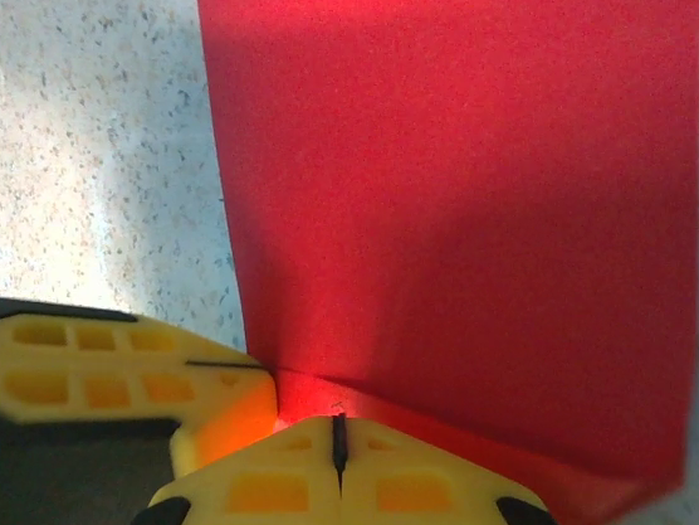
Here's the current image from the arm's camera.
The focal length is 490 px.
From where this photo was taken, how far away is the paper @ x=459, y=144?

about 7.9 centimetres

Where along the depth axis is the spot at x=587, y=59, counting from the camera?

about 6.5 centimetres

The spot at x=275, y=23 is how far from the camera?

about 10.2 centimetres

Does the spot at x=467, y=485 or the spot at x=132, y=76 sit farther from the camera?

the spot at x=132, y=76

Kindly provide the distance between the spot at x=531, y=427 and the paper @ x=459, y=144.

about 4.6 centimetres

